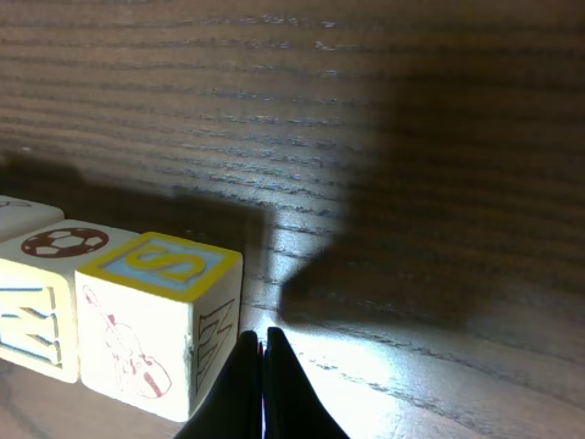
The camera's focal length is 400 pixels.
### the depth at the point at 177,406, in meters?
Somewhere near 0.082 meters.

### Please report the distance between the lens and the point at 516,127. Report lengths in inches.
That's 3.2 inches.

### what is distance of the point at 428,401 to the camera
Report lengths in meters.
Around 0.101 meters.

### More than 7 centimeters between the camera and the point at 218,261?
yep

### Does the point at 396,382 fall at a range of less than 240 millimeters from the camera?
yep

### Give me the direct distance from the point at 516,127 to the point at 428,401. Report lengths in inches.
My estimate is 2.6 inches.

